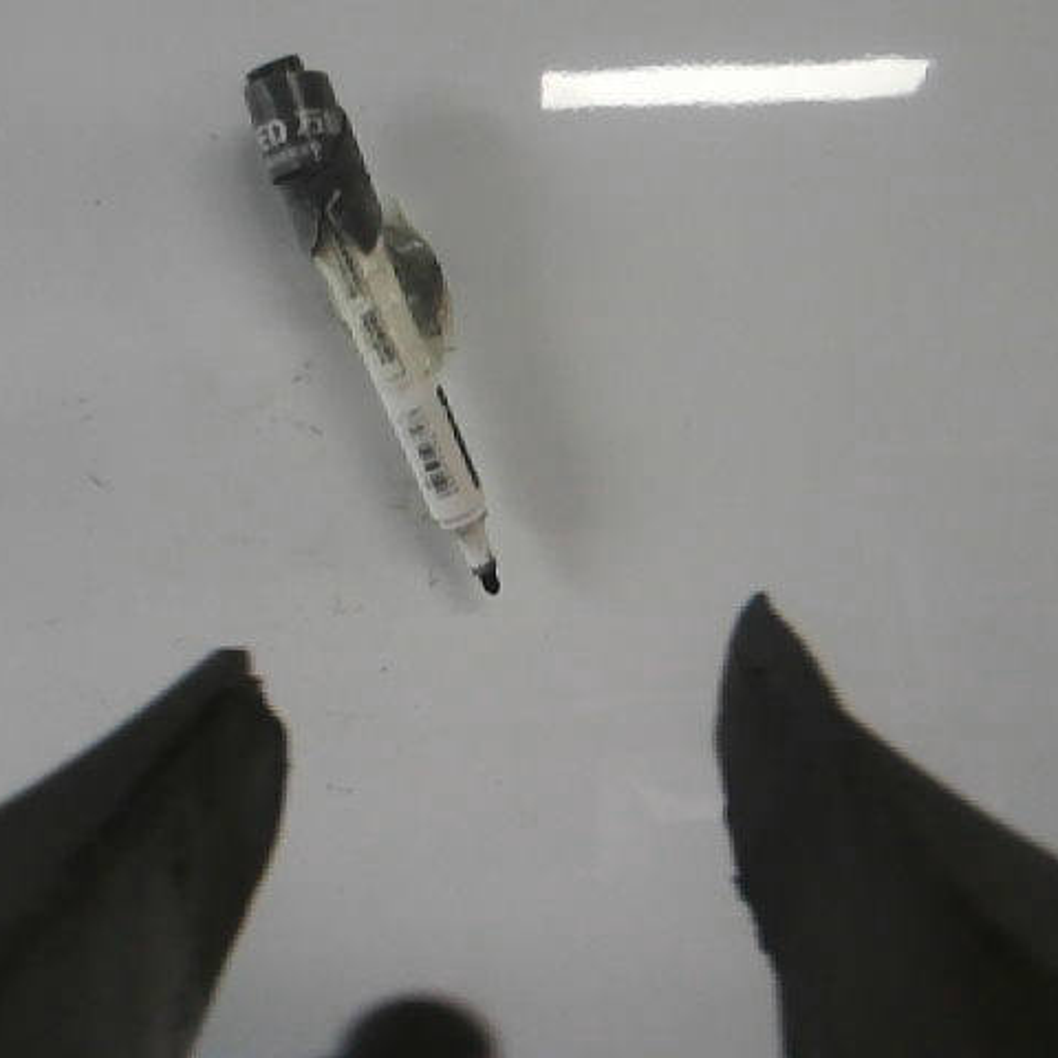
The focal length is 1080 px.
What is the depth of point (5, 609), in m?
0.297
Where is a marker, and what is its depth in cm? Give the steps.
Pixel: (382, 274)
Opposite edges: (276, 59), (477, 476)
Size in pixels = sqrt((477 - 276)**2 + (476 - 59)**2) = 463 px
True size ~ 10.7 cm
Depth = focal length * true size / size in pixels = 1080 * 10.7 / 463 = 25.0 cm
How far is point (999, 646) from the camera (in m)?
0.312
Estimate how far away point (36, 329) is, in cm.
27.5
